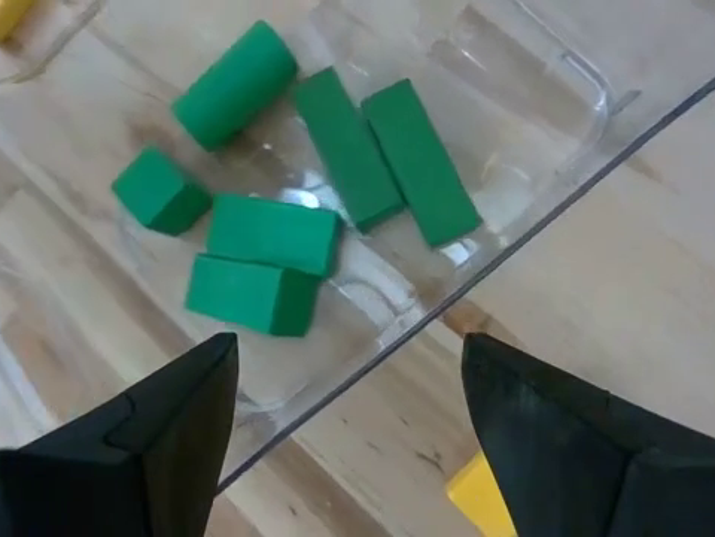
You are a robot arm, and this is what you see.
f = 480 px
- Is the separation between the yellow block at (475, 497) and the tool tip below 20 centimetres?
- yes
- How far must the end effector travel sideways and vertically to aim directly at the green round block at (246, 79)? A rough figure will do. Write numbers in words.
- left four centimetres, then up six centimetres
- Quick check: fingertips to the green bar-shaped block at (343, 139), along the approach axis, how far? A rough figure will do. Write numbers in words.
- thirteen centimetres
